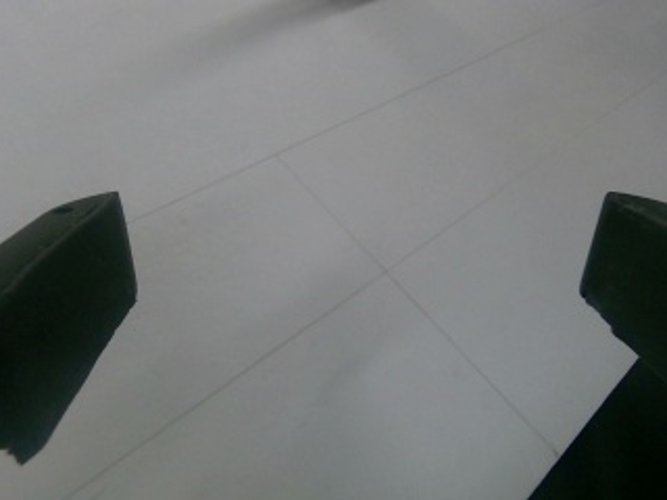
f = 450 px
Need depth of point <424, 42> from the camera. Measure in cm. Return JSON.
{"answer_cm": 34.0}
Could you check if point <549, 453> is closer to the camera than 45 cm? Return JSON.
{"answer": true}
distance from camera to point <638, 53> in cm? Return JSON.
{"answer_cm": 38.3}
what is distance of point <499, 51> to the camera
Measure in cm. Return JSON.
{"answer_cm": 35.0}
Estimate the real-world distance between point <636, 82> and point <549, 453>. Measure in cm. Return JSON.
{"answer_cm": 31.5}
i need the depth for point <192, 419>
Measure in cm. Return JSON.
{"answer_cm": 17.3}
